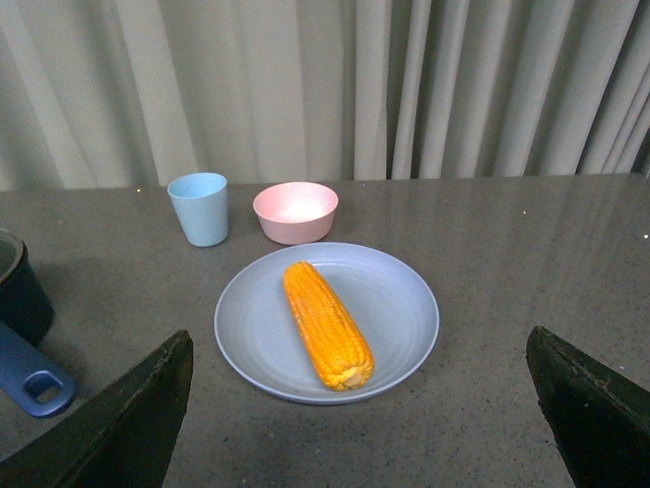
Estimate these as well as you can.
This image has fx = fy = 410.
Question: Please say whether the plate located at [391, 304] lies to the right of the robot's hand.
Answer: yes

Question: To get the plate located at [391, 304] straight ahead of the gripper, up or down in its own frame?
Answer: You'd move down.

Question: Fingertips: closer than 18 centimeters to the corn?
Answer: no

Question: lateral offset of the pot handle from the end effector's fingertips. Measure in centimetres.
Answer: 19.9 centimeters left, approximately.

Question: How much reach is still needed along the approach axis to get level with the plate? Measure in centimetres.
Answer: 27.9 centimeters forward.

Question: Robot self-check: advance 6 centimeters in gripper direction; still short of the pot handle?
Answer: yes

